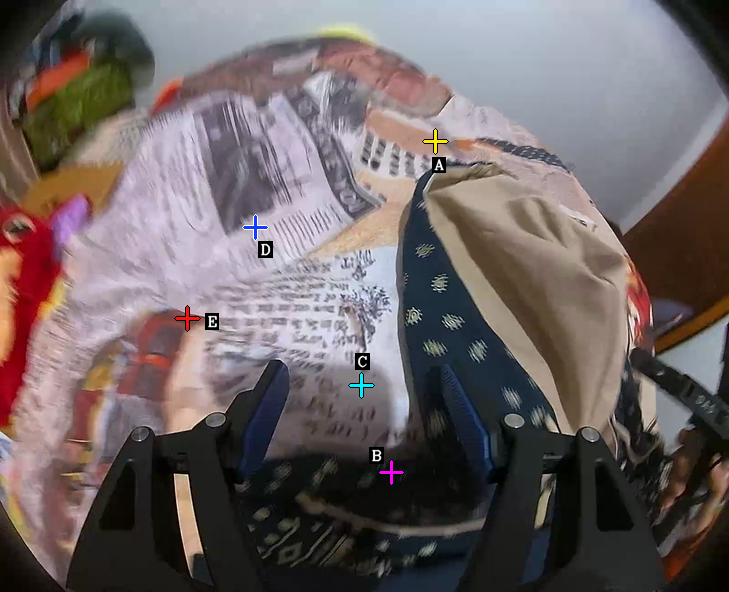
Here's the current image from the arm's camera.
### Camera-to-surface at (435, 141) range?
Roughly 11.8in.

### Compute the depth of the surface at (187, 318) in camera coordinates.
Roughly 6.5in.

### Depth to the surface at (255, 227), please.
Roughly 8.9in.

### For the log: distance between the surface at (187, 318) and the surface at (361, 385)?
Roughly 5.0in.

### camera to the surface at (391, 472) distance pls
Roughly 5.3in.

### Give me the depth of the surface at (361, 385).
Roughly 5.7in.

